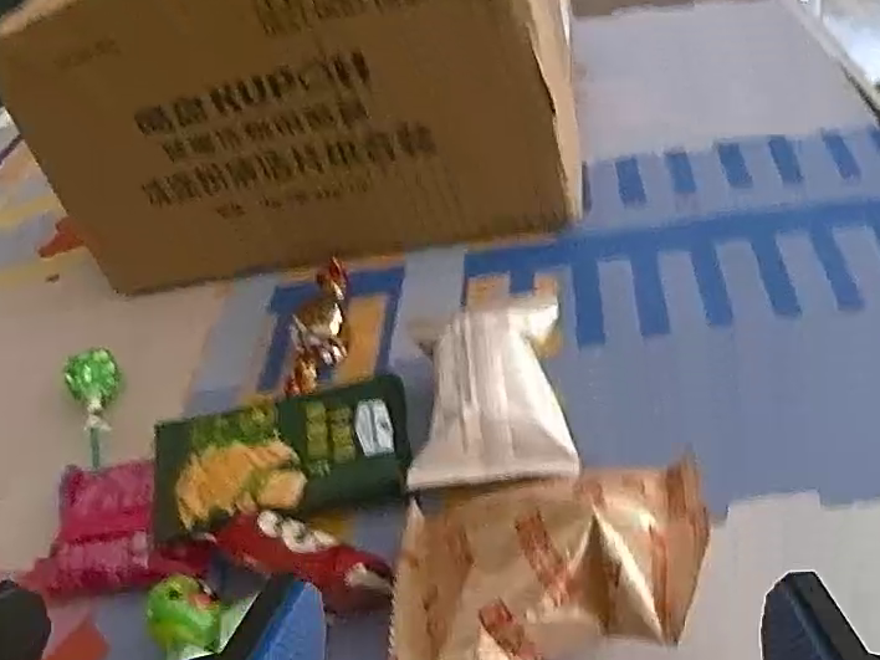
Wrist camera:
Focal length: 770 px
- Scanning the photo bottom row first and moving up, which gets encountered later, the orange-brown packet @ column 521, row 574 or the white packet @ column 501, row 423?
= the white packet
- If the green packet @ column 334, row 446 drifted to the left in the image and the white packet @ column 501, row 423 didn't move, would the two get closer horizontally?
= no
